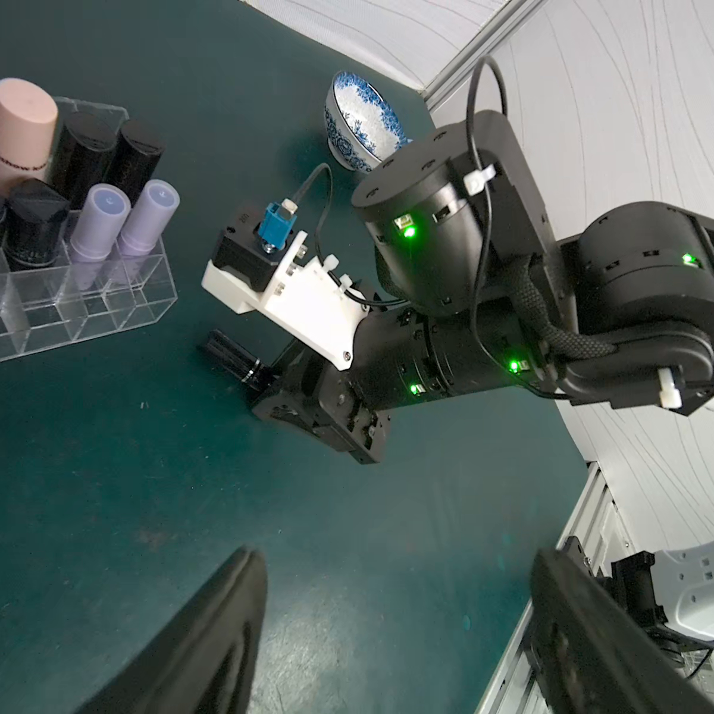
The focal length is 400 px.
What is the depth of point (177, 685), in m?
0.06
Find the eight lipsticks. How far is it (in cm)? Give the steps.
Pixel: (35, 216)
Edge pixels: (29, 269), (42, 89)
Size in the image = sqrt((42 - 29)**2 + (269 - 89)**2) = 180 px
True size ~ 7.5 cm
Depth = focal length * true size / size in the image = 400 * 7.5 / 180 = 16.7 cm
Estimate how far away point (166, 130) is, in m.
0.32
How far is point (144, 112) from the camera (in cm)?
31.4
